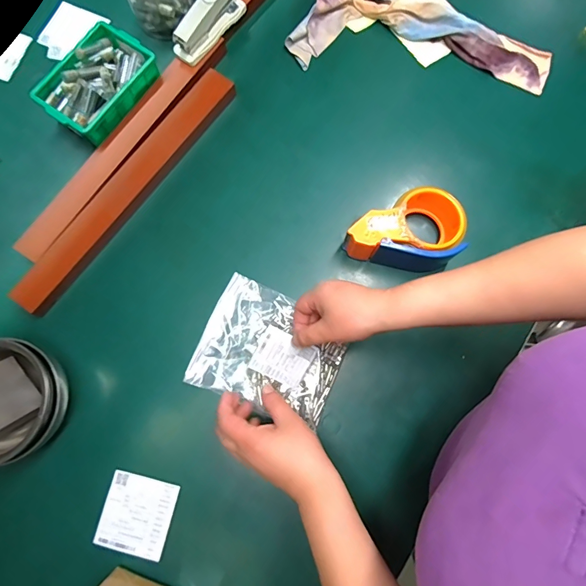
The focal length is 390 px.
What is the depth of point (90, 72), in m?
0.49
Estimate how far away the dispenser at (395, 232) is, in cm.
48.7
